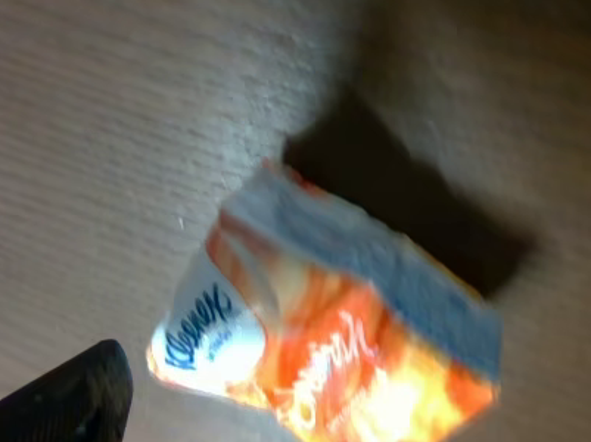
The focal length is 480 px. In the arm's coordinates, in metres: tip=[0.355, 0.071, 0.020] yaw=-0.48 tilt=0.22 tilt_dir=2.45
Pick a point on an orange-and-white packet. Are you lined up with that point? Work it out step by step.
Orange-and-white packet: pixel (324, 329)
Going straight down, the gripper lands at: (359, 363)
Error right in the picture ≈ -0.007 m
Error up in the picture ≈ 0.007 m
Picture right, in the arm's axes = (cos(yaw), sin(yaw)) = (cos(-0.48), sin(-0.48)) = (0.887, -0.462)
Picture up, in the arm's axes = (-sin(yaw), cos(yaw)) = (0.462, 0.887)
Move = error right · picture right + error up · picture up = -0.007 · (0.887, -0.462) + 0.007 · (0.462, 0.887) = (-0.003, 0.009) m
Goal = tip + move = (0.355, 0.071) + (-0.003, 0.009) = (0.352, 0.080) m
Length of the move = √((-0.003)² + 0.009²) = 0.009 m
Lined up (within 0.02 m)? 0.009 < 0.02, so yes
